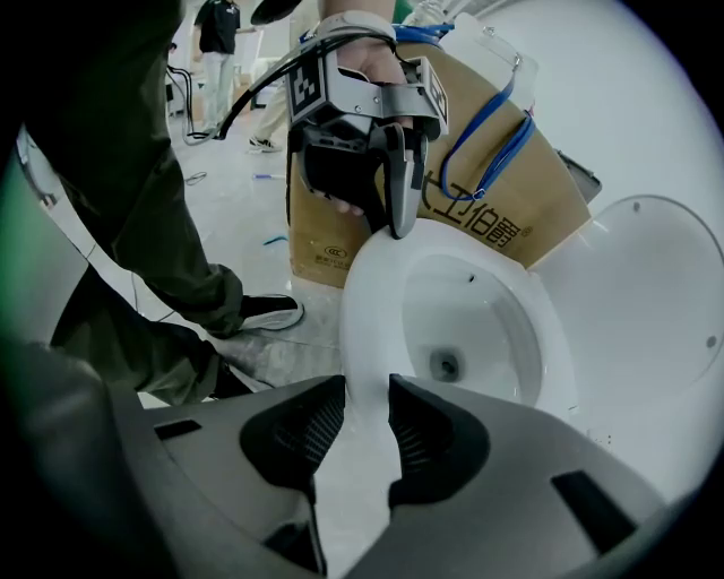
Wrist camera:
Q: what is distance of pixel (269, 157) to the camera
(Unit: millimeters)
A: Somewhere near 932 millimeters.
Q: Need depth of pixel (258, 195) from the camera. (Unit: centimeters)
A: That's 74.3 centimeters.
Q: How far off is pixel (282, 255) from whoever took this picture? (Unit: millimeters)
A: Pixel (282, 255) sits about 629 millimeters away.
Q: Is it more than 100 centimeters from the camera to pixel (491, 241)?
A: no
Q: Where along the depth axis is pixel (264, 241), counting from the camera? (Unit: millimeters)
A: 632 millimeters from the camera.
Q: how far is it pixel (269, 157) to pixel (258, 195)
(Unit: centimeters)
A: I'd say 48.6 centimeters.
